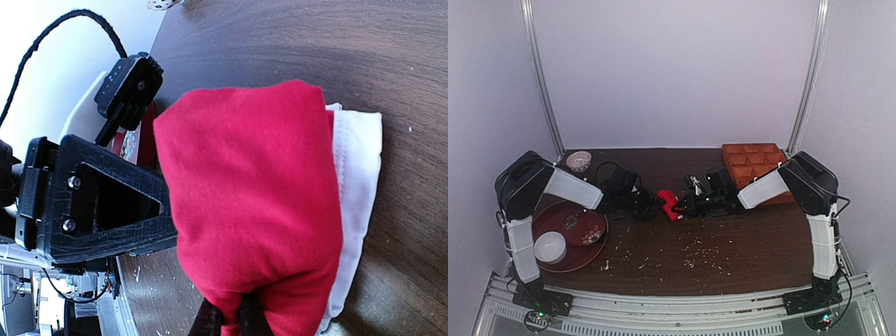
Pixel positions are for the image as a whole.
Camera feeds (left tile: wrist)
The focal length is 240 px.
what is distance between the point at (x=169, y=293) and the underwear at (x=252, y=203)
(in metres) 0.201 metres
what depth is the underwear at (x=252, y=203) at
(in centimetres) 7.2 centimetres
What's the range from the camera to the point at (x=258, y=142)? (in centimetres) 7.3 centimetres
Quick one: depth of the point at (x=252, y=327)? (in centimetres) 6.0 centimetres
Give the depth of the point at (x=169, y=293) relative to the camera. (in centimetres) 21.7 centimetres
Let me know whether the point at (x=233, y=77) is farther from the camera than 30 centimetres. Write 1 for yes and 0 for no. 0
